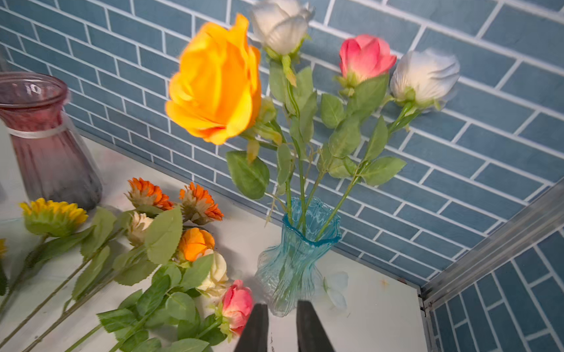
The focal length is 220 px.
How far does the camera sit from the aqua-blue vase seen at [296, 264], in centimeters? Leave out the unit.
30.9
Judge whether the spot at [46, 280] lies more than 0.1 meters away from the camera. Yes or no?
yes
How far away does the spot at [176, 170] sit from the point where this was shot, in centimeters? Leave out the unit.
58.8
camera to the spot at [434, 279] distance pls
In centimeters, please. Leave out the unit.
52.9
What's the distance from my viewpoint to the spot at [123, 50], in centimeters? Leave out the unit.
45.2
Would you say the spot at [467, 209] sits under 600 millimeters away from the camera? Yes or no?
yes
